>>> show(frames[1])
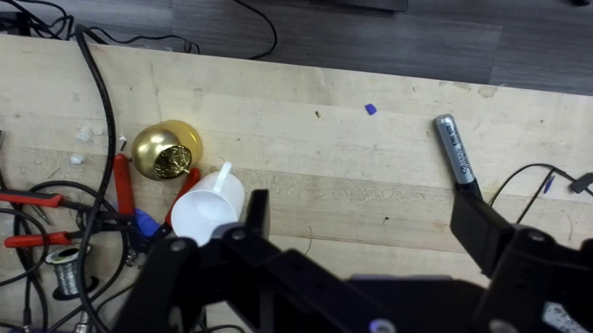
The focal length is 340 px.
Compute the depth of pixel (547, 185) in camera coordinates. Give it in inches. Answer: The depth is 17.6 inches.
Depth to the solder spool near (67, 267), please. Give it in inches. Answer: 17.2 inches or so.
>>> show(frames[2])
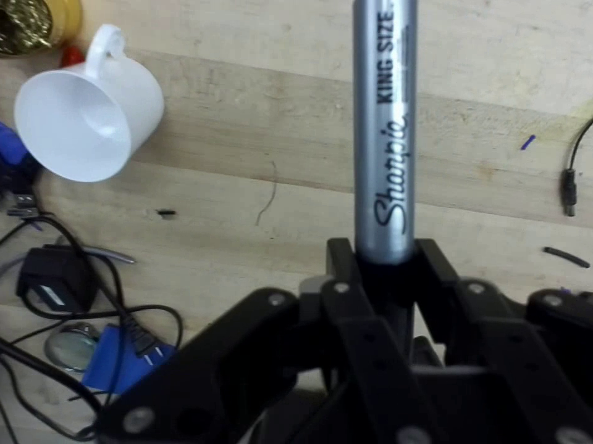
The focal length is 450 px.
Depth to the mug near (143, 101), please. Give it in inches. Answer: About 12.6 inches from the camera.
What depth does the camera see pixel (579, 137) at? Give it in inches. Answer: Estimated at 14.0 inches.
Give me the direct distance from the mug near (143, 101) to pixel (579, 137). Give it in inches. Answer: Roughly 13.1 inches.
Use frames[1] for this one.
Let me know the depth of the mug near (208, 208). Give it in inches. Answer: Its depth is about 15.0 inches.
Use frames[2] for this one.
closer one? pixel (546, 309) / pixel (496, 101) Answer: pixel (546, 309)
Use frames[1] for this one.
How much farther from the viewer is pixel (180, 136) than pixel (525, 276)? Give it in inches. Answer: About 12.3 inches further away.
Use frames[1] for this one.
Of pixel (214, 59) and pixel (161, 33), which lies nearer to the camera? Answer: The closer one is pixel (214, 59).
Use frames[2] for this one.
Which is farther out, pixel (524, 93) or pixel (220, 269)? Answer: Pixel (220, 269) is deeper.
